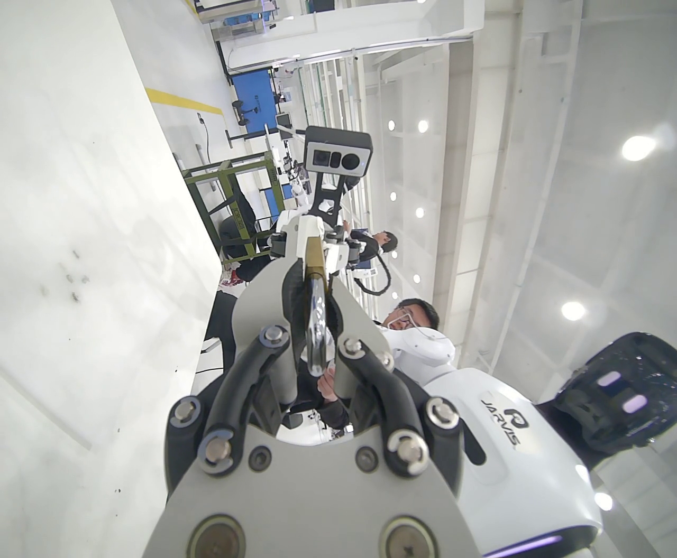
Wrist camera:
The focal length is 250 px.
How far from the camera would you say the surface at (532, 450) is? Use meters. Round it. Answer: 0.32 meters
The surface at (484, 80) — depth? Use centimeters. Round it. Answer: 303 centimeters
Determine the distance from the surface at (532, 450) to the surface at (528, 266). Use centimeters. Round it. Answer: 394 centimeters
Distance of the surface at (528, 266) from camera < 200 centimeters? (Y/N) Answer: N
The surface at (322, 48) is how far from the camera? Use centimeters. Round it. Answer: 371 centimeters
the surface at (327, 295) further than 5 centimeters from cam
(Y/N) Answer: Y
